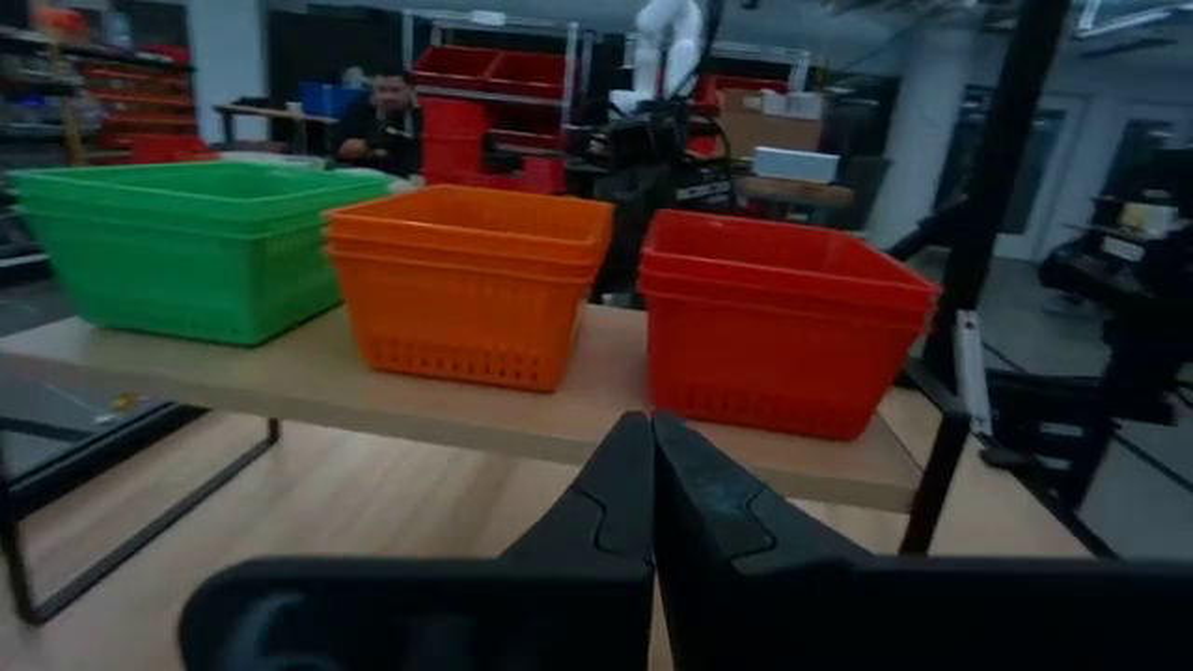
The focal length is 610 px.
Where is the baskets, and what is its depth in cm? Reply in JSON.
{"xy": [466, 280], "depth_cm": 24.5}
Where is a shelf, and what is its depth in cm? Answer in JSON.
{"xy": [280, 379], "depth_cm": 25.9}
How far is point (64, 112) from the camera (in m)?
3.033
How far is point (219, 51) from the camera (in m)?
4.475
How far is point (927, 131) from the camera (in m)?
4.787
